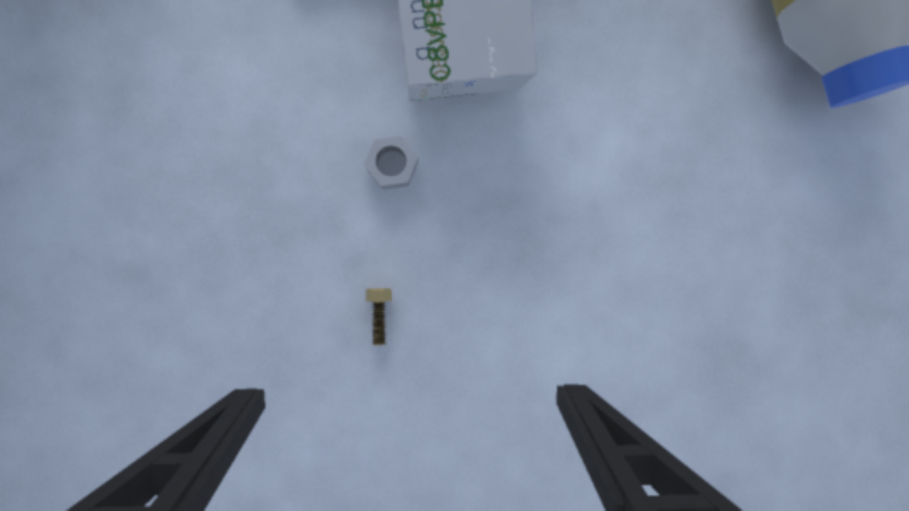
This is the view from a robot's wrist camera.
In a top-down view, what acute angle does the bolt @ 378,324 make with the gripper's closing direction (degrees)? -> About 89°.
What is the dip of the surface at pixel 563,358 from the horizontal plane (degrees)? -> About 0°.
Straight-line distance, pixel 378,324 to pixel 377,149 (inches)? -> About 3 in.
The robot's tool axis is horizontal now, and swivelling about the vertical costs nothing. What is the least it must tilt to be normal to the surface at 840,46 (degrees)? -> About 27°.
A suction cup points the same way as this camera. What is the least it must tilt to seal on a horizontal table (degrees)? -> About 3°.
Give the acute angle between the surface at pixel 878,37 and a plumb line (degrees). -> About 57°.
